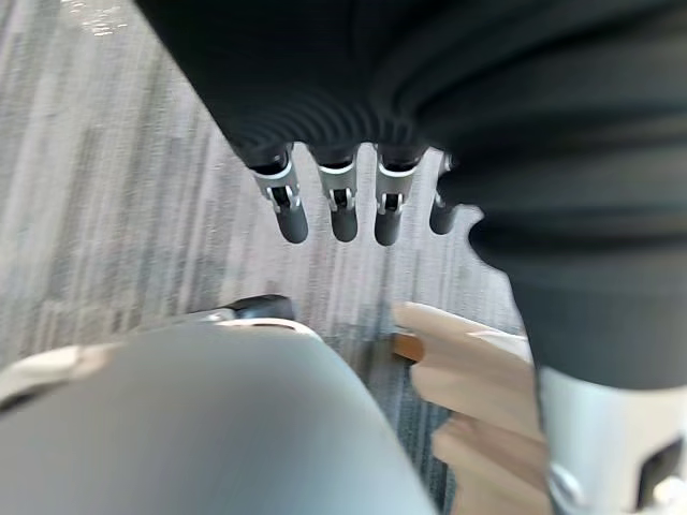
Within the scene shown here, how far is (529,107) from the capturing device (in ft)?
0.170

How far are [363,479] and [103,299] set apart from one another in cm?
62.5

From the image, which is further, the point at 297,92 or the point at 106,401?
the point at 106,401

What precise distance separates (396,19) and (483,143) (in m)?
0.026

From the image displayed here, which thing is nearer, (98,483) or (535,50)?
(535,50)

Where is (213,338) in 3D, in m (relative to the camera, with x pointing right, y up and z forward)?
(-0.051, -0.026, 0.119)

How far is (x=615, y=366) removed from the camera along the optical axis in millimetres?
67

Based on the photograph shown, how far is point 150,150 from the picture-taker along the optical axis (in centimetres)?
56.1

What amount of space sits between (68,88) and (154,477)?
2.411ft

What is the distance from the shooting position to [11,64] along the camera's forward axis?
1.745ft

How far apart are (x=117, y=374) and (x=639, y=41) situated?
147 mm

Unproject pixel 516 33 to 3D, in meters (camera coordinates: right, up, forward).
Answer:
(0.024, 0.034, 0.047)

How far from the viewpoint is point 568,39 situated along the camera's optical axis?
0.046m

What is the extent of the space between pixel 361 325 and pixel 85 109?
62.1 cm

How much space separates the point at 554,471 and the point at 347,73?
0.117 meters

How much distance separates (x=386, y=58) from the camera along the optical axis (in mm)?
59

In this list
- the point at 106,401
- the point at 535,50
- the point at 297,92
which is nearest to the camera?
the point at 535,50

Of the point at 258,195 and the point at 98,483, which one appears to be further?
the point at 258,195

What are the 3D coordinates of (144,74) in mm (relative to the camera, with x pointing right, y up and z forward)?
(-367, 341, 573)

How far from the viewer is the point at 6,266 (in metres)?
0.518

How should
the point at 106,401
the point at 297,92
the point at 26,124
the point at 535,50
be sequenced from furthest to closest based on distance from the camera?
the point at 26,124 → the point at 106,401 → the point at 297,92 → the point at 535,50

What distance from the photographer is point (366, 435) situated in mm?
91

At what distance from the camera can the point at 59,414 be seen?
0.094 meters
